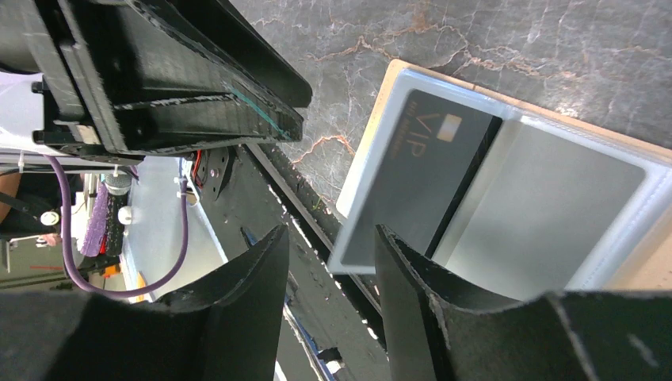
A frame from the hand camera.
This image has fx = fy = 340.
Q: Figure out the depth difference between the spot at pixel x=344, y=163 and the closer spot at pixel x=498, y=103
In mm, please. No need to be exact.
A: 84 mm
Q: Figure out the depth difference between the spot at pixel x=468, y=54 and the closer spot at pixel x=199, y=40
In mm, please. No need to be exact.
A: 35 mm
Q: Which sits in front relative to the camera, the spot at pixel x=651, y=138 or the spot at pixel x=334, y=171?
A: The spot at pixel x=651, y=138
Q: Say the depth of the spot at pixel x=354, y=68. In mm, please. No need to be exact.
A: 233 mm
